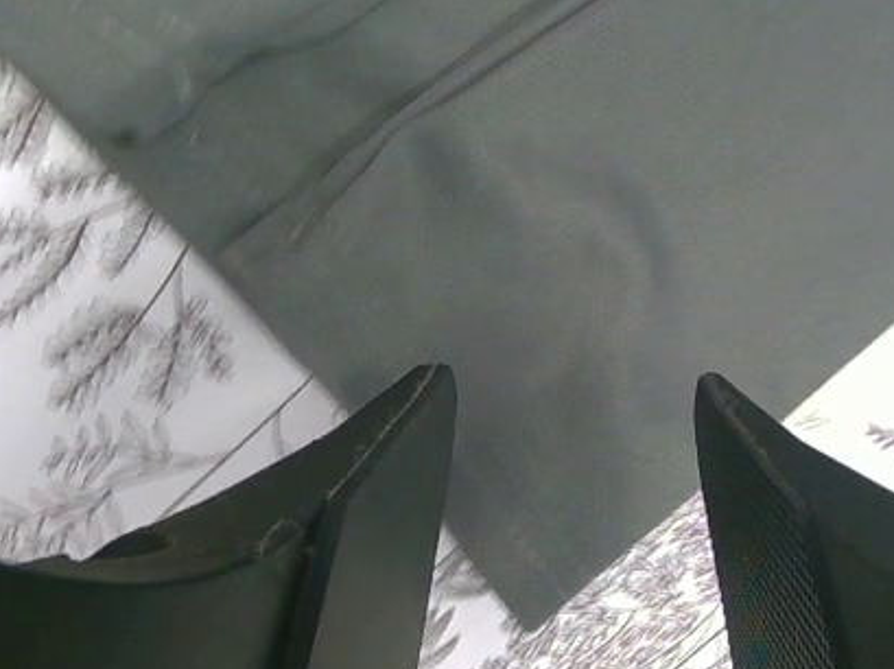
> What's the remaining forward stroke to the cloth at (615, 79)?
6.7 cm.
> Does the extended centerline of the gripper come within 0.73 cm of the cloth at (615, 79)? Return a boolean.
False
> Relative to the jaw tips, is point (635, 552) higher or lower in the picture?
Lower.
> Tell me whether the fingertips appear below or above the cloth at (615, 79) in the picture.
Below.
